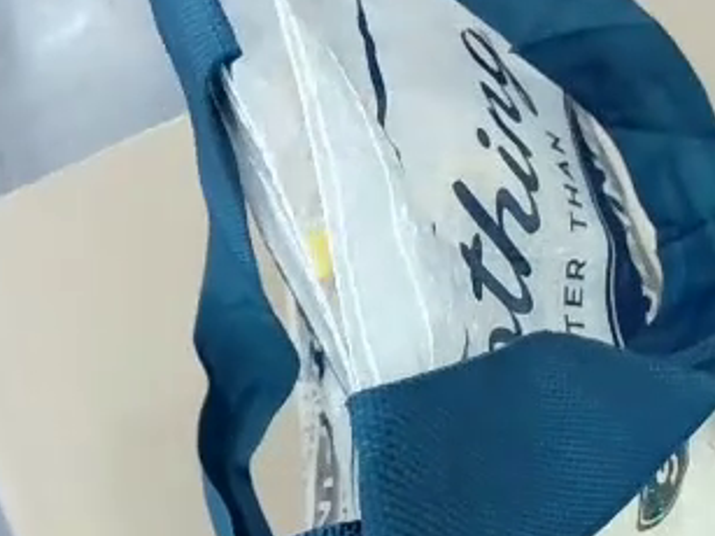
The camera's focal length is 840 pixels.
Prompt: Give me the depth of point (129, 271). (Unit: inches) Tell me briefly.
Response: 21.9 inches, roughly.

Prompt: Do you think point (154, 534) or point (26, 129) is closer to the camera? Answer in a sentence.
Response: Point (154, 534) is nearer the lens.

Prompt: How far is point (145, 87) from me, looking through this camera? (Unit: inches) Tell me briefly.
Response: Around 53.8 inches.

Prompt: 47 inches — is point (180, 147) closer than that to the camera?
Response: yes

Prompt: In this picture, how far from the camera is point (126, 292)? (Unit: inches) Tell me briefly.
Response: Roughly 22.0 inches from the viewpoint.

